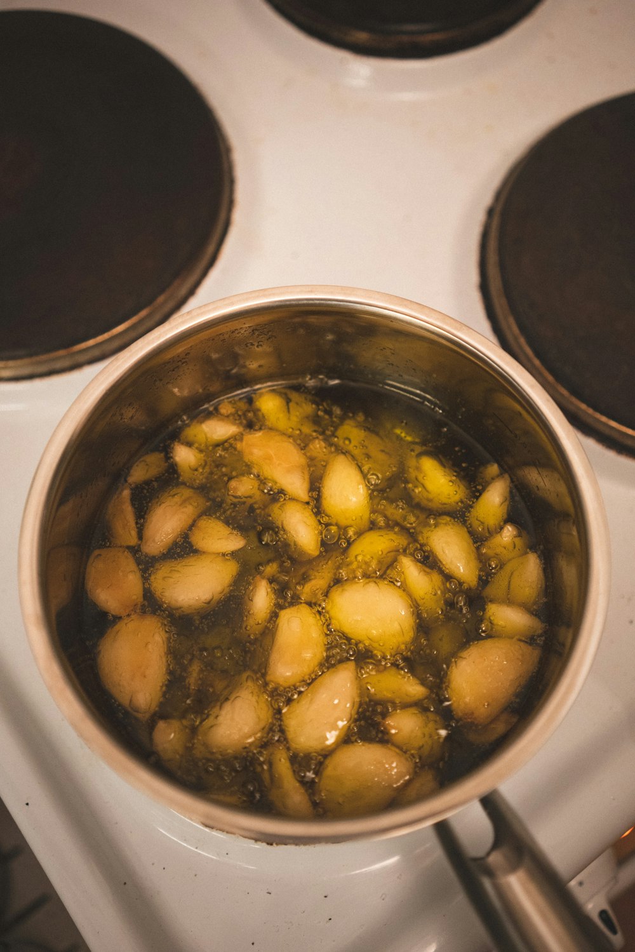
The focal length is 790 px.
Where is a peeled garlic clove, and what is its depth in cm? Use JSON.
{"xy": [134, 663], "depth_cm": 24.6}
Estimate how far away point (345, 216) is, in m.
0.324
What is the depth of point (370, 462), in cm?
28.3
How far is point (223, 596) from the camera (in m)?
0.263
